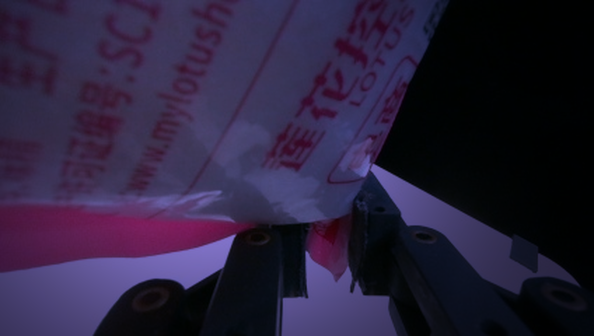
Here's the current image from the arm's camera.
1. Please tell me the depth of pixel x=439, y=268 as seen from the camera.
6.1 cm.
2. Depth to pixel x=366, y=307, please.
16.8 cm.
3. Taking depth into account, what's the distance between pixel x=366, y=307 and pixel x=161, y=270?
11.1 cm.
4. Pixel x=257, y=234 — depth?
7.4 cm.
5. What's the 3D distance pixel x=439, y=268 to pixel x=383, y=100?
3.6 cm.
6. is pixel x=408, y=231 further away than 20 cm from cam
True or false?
False.
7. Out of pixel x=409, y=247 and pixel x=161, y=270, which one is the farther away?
Pixel x=161, y=270.
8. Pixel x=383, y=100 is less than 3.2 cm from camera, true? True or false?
False.
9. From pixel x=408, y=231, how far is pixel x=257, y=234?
3.7 cm.
